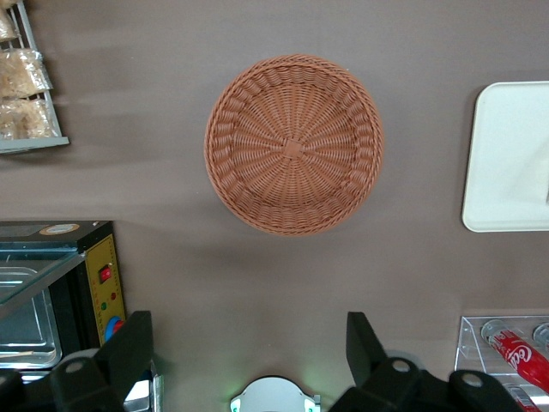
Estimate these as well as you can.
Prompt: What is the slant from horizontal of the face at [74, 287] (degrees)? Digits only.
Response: 55

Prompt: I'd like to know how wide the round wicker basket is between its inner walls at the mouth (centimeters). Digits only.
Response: 27.3

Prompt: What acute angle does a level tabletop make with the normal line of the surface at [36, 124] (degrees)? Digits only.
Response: 79

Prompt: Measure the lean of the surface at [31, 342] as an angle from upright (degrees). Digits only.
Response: 83

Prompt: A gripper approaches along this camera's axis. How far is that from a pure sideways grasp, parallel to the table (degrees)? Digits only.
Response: 76

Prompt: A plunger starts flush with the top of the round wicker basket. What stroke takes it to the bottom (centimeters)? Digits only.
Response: 4.6

